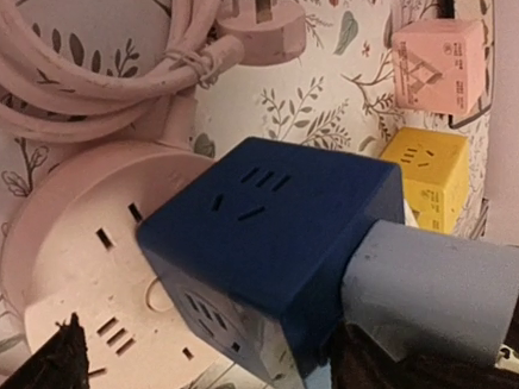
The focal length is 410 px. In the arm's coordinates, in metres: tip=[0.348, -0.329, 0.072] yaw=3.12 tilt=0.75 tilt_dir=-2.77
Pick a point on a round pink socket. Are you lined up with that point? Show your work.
Round pink socket: at (69, 265)
Spot straight below the gripper: (130, 286)
Error right in the picture ≈ -0.019 m
Error up in the picture ≈ 0.014 m
Picture right, in the arm's axes = (cos(yaw), sin(yaw)) = (cos(3.12), sin(3.12)) = (-1.000, 0.022)
Picture up, in the arm's axes = (-sin(yaw), cos(yaw)) = (-0.022, -1.000)
Move = error right × picture right + error up × picture up = -0.019 × (-1.000, 0.022) + 0.014 × (-0.022, -1.000) = (0.019, -0.014) m
New position = tip + move = (0.348, -0.329) + (0.019, -0.014) = (0.367, -0.343) m
Distance to move = √(0.019² + (-0.014)²) = 0.024 m
Lined up (within 0.02 m)? 0.024 ≥ 0.02, so no
